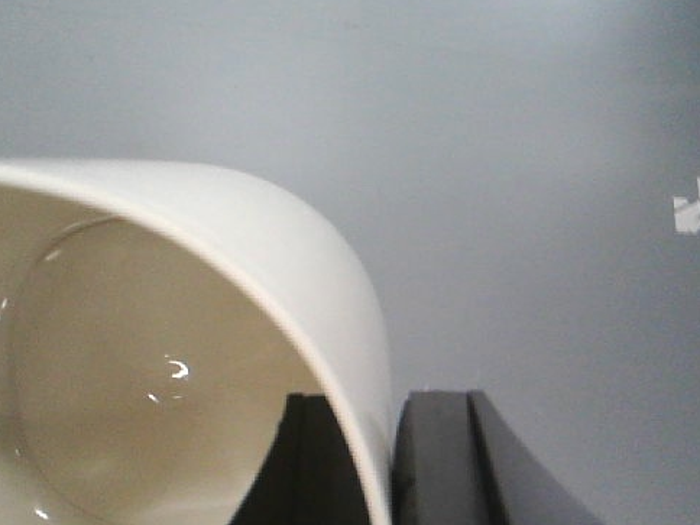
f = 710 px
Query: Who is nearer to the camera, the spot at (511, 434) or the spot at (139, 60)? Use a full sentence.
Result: Between the spot at (139, 60) and the spot at (511, 434), the nearer to the camera turns out to be the spot at (511, 434).
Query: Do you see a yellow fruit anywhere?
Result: nope
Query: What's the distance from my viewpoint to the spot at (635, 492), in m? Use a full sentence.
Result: The picture puts the spot at (635, 492) at a depth of 1.12 metres.
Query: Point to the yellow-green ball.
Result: I don't see the yellow-green ball anywhere in the frame.
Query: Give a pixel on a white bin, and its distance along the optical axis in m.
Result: (126, 346), 0.18 metres
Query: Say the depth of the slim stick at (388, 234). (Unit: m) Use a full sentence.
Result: I'd need a view that shows the slim stick, and this one doesn't.
